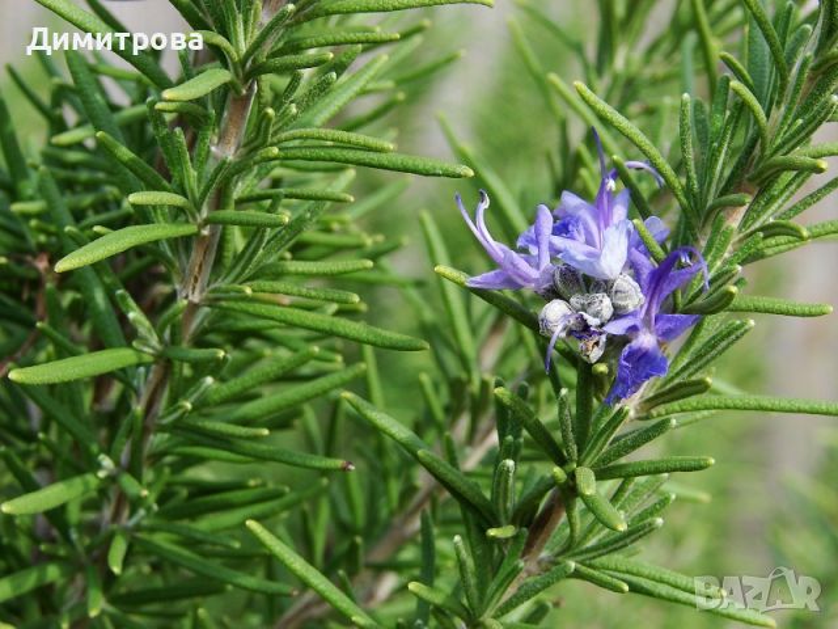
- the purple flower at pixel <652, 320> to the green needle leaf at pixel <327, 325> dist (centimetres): 4.0
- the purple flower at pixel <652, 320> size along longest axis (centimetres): 1.8
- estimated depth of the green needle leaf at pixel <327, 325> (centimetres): 18.1
